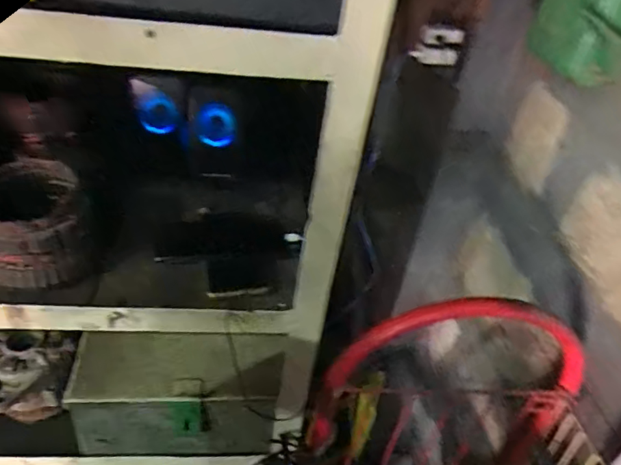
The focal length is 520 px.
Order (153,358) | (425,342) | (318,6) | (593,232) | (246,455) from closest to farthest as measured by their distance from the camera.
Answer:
1. (318,6)
2. (593,232)
3. (153,358)
4. (246,455)
5. (425,342)

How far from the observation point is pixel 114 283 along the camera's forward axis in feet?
2.012

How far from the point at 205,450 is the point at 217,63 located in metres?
0.591

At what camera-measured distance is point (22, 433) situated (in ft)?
2.468

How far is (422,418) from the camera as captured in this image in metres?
1.142

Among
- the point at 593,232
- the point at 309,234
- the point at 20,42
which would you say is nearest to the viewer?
the point at 20,42

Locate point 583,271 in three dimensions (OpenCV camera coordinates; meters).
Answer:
(0.339, 0.048, 0.657)

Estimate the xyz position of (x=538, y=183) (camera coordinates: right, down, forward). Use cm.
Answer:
(34.3, -7.4, 79.4)

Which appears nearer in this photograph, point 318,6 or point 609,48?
point 318,6

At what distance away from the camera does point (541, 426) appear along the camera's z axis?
0.654m

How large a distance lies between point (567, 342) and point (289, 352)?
1.238 ft

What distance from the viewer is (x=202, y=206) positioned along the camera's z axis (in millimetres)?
741

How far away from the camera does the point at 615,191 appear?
0.612m

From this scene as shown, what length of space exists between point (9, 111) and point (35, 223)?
0.583 feet

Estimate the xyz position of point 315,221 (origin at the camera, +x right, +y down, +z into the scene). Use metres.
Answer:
(0.005, -0.011, 0.529)

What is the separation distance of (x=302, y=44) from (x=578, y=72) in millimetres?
343

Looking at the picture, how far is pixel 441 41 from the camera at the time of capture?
78.4cm

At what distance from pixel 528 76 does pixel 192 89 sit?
456mm

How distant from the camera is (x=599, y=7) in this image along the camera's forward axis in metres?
0.514

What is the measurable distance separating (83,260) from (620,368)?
2.041 ft

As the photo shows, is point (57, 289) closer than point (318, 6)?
No

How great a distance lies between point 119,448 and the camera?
74.9 cm
